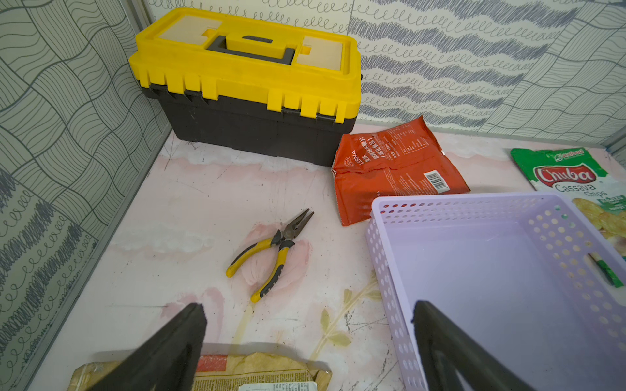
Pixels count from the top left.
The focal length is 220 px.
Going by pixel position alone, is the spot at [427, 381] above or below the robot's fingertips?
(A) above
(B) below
B
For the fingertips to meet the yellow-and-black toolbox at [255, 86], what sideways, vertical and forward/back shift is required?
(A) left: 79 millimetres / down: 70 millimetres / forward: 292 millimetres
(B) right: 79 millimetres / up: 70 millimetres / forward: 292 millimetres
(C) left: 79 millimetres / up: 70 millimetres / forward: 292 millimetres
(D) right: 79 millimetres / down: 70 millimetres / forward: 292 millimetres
C
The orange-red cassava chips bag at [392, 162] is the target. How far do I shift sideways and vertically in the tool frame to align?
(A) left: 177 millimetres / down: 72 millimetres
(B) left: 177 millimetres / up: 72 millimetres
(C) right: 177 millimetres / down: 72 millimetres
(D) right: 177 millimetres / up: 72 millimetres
C
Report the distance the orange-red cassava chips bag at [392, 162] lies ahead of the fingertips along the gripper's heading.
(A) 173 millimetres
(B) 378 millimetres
B
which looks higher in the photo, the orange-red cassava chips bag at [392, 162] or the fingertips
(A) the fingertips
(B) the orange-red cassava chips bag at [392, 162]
B
